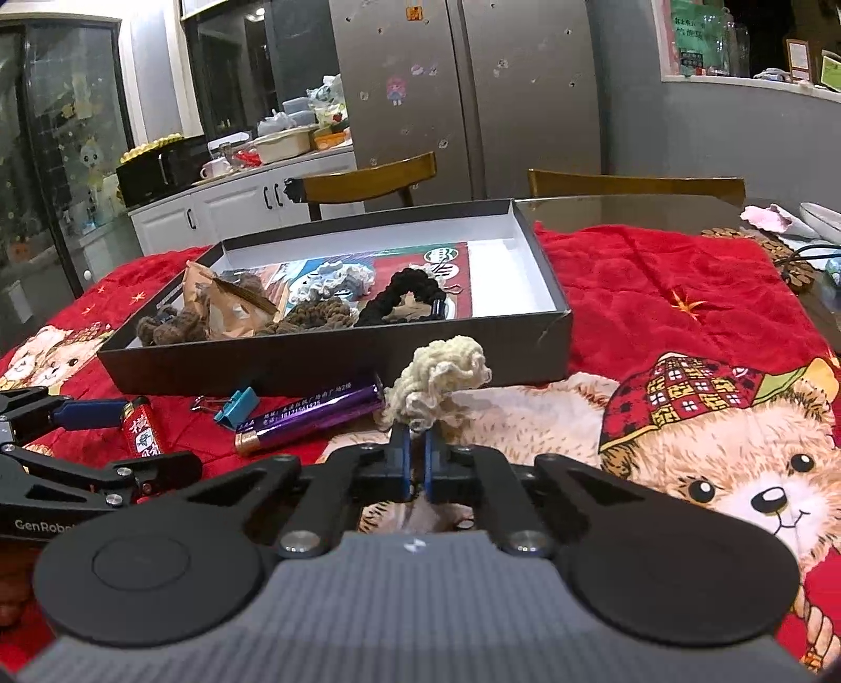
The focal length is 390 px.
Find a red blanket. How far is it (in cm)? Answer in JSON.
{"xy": [646, 295], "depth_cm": 24.5}
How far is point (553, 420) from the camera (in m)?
0.17
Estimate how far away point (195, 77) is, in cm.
172.9
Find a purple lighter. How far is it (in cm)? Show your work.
Pixel: (346, 402)
Edge pixels: (302, 399), (314, 431)
Span in the image = √((314 - 302)² + (431 - 399)²) = 34 px
Actual span ≈ 1.7 cm
Depth = focal length · actual span / span in the image = 390 · 1.7 / 34 = 19.5 cm
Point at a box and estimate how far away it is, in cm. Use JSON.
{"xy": [521, 321], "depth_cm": 17.5}
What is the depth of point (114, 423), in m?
0.20
